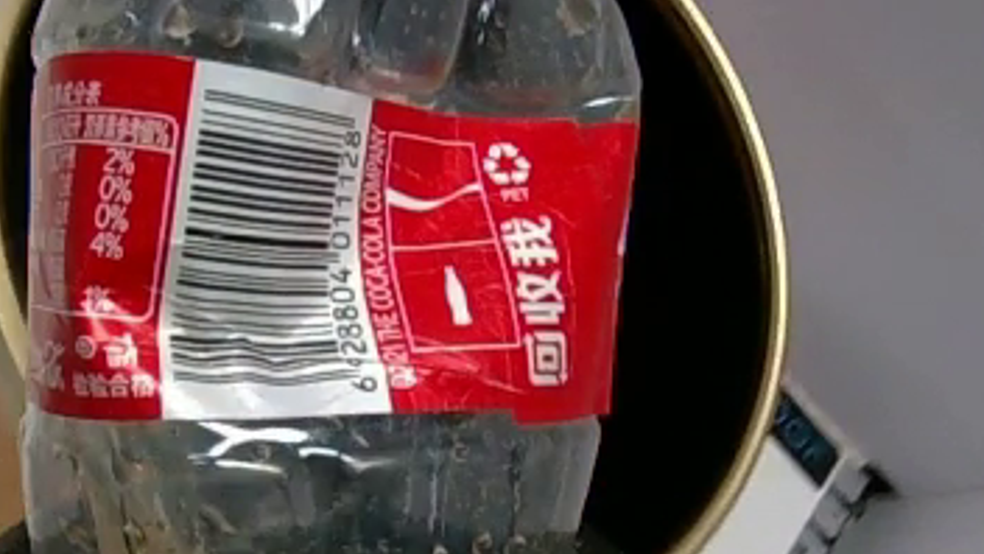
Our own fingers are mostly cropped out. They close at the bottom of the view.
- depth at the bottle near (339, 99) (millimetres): 113
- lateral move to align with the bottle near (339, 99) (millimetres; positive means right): +5
